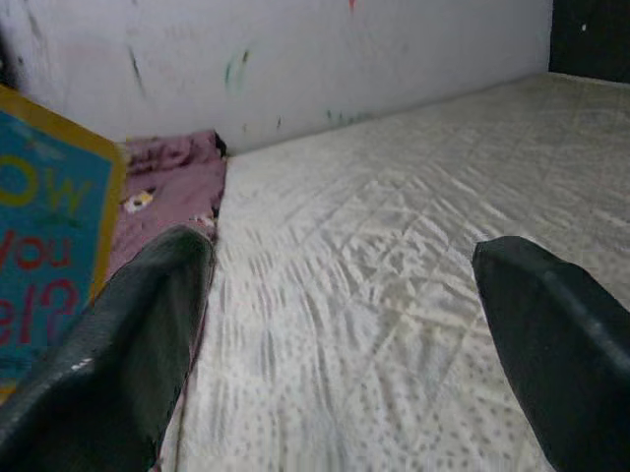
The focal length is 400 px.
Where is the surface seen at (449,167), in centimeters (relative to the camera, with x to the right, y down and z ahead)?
(33.1, -16.1, 98.3)

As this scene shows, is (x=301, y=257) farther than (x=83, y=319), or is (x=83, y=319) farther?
(x=301, y=257)

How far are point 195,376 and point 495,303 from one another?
1.873 feet

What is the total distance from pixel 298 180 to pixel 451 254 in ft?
1.761

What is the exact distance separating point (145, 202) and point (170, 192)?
0.247 feet

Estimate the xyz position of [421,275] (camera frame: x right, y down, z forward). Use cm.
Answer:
(17.7, 7.1, 66.4)

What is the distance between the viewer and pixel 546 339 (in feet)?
0.242

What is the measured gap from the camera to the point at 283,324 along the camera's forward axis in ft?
2.085

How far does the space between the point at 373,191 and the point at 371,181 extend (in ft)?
0.189

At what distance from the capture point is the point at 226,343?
0.630 metres

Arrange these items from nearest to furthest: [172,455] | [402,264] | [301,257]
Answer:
1. [172,455]
2. [402,264]
3. [301,257]

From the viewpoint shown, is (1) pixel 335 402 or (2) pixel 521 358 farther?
(1) pixel 335 402

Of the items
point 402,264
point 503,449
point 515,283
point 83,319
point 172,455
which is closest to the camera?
point 83,319

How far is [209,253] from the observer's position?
101 mm

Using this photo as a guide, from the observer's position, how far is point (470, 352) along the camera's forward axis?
51.7cm

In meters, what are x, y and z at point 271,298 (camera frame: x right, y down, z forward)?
(-0.076, 0.114, 0.699)

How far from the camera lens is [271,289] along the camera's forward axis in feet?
2.366

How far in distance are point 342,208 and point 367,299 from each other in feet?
1.049

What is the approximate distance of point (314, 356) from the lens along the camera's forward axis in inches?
22.41

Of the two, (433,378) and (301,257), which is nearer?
(433,378)

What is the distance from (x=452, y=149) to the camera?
107.4 centimetres

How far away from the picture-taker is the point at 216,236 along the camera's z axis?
93.0cm

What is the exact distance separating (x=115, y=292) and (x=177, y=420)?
0.528 m
